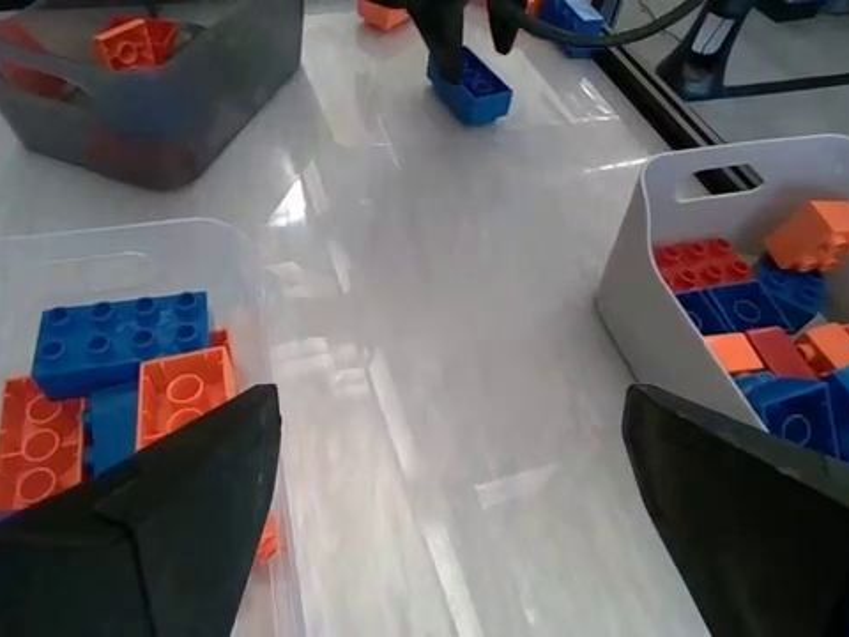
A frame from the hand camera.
The arm's lateral step to align the jaws with the orange block @ (826, 230) is 20 cm right.
With respect to the gripper tips, the lateral displacement of the small blue block @ (112, 406) is 12 cm left.
From the lens, the small blue block @ (112, 406) is about 22 cm away.
Only counting the approach direction, the orange block @ (826, 230) is forward of the fingertip plane by 18 cm.
